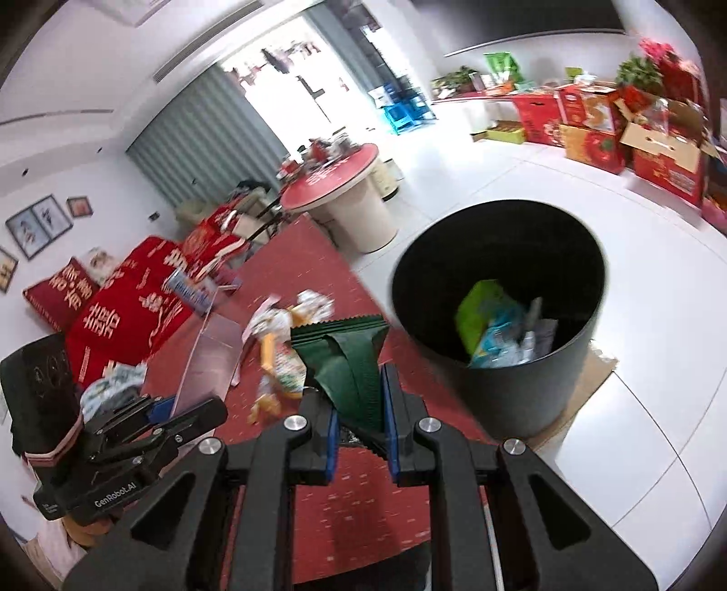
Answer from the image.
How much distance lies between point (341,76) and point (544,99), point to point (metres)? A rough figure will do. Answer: 3.13 m
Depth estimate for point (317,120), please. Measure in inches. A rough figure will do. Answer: 133 in
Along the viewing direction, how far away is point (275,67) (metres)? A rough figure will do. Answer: 2.88 m
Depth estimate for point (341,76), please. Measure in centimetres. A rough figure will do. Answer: 303 cm
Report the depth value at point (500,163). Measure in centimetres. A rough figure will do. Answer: 141 cm
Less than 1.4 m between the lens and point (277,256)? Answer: Yes
